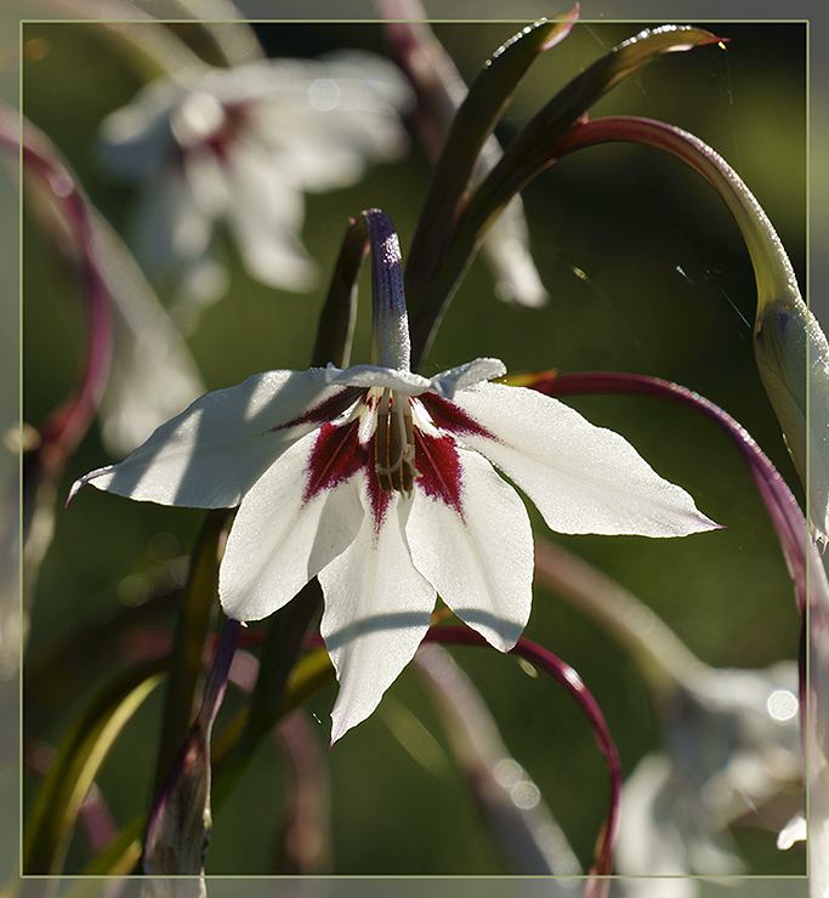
(1) For this image, is the blurred white flower @ 251,160 less than 61 cm away from the camera?
A) Yes
B) No
Solution: A) Yes
(2) If you measured from the camera, would the spot at 293,9 or the acidanthera flower @ 392,492 be closer?
A) the spot at 293,9
B) the acidanthera flower @ 392,492
Solution: B) the acidanthera flower @ 392,492
(3) Work out how far the blade-like leaf @ 535,159 is from the camera's viewpoint.
A) 9.4 cm
B) 20.7 cm
C) 4.3 cm
Solution: B) 20.7 cm
(4) In this picture, how far from the camera is the green flower stem @ 774,302?
A) 19.4 cm
B) 9.7 cm
C) 4.8 cm
Solution: A) 19.4 cm
(5) For this image, determine the depth of the spot at 261,163.
A) 49.5 cm
B) 29.2 cm
Solution: B) 29.2 cm
